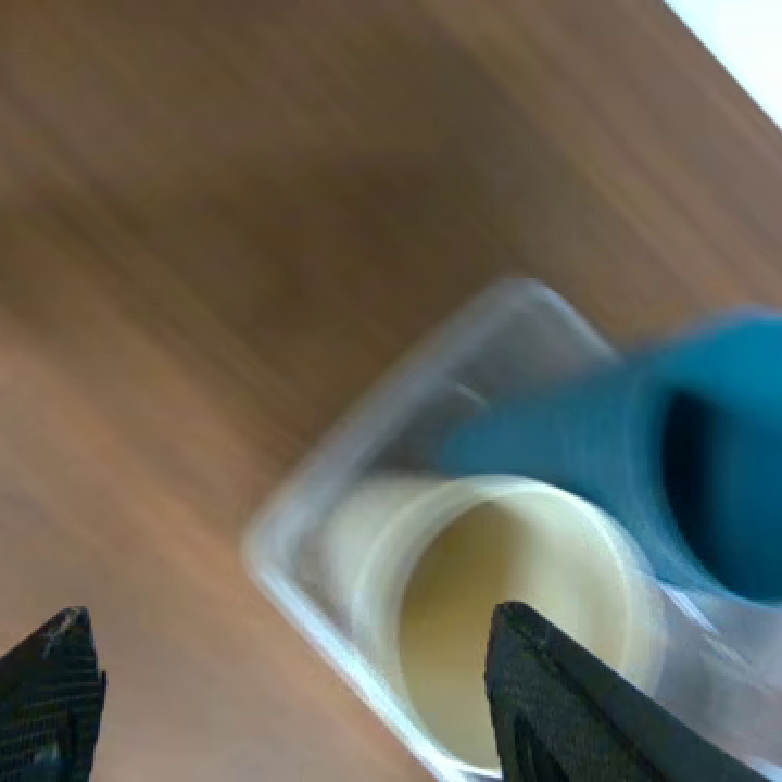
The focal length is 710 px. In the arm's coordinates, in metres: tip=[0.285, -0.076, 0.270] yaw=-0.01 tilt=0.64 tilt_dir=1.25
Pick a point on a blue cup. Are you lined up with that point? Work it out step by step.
Blue cup: at (717, 435)
Where the gripper would land if it went straight down: (179, 535)
Offset right in the image ≈ 0.175 m
Offset up in the image ≈ 0.042 m
Image right, in the arm's axes = (cos(yaw), sin(yaw)) = (cos(-0.01), sin(-0.01)) = (1.000, -0.010)
Image up, in the arm's axes = (-sin(yaw), cos(yaw)) = (0.010, 1.000)
Move = offset right × image right + offset up × image up = 0.175 × (1.000, -0.010) + 0.042 × (0.010, 1.000) = (0.175, 0.040) m
New position = tip + move = (0.285, -0.076) + (0.175, 0.040) = (0.460, -0.036) m
Length of the move = √(0.175² + 0.040²) = 0.180 m
Lined up (within 0.02 m)? 0.180 ≥ 0.02, so no
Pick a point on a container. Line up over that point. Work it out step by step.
Container: at (757, 654)
Where the gripper would land if it went straight down: (179, 535)
Offset right in the image ≈ 0.334 m
Offset up in the image ≈ -0.070 m
Image right, in the arm's axes = (cos(yaw), sin(yaw)) = (cos(-0.01), sin(-0.01)) = (1.000, -0.010)
Image up, in the arm's axes = (-sin(yaw), cos(yaw)) = (0.010, 1.000)
Move = offset right × image right + offset up × image up = 0.334 × (1.000, -0.010) + (-0.070) × (0.010, 1.000) = (0.333, -0.073) m
New position = tip + move = (0.285, -0.076) + (0.333, -0.073) = (0.618, -0.149) m
Length of the move = √(0.333² + (-0.073)²) = 0.341 m
Lined up before moving (within 0.02 m)? 0.341 ≥ 0.02, so no
